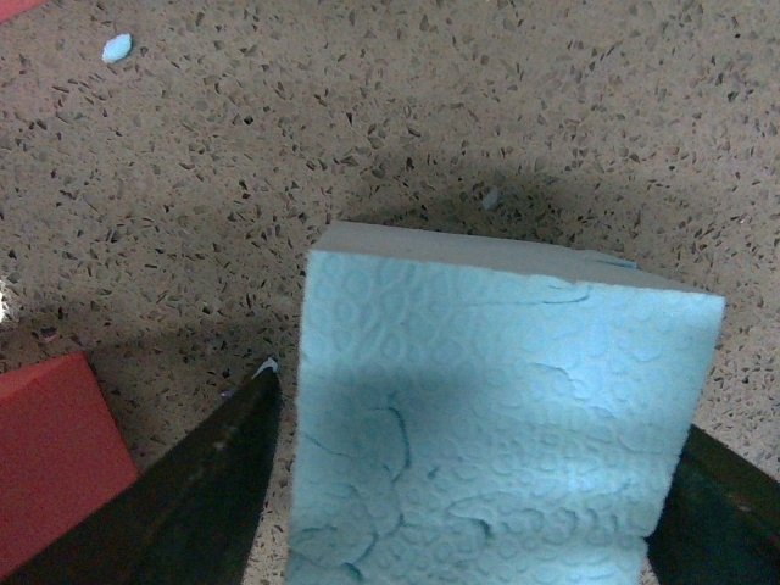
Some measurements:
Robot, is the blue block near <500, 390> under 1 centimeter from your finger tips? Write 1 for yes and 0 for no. 0
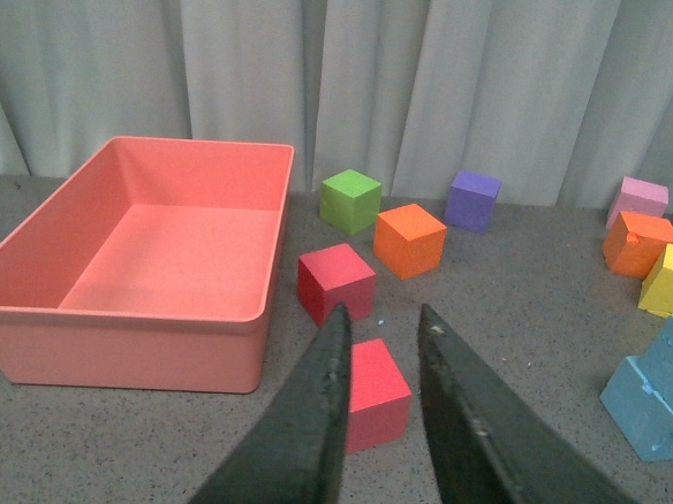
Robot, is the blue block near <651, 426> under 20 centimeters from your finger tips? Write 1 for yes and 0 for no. 0
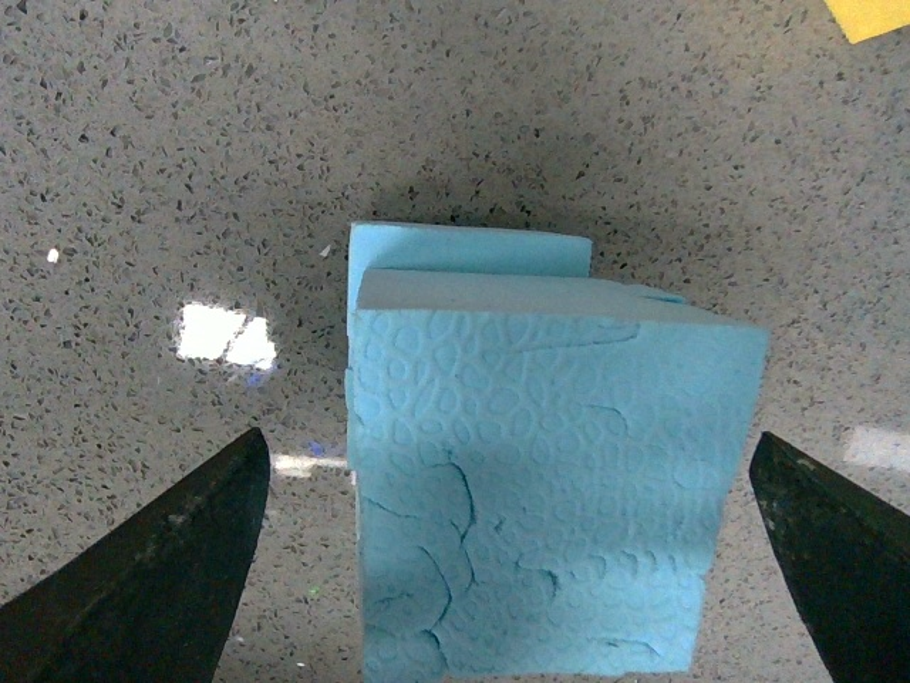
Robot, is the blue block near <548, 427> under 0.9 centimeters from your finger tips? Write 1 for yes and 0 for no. 0
